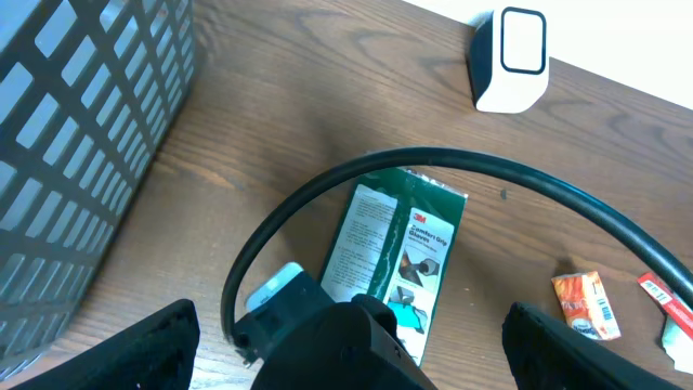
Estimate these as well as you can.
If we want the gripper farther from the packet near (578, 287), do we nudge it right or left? Left
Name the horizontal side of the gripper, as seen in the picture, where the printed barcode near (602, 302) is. Right
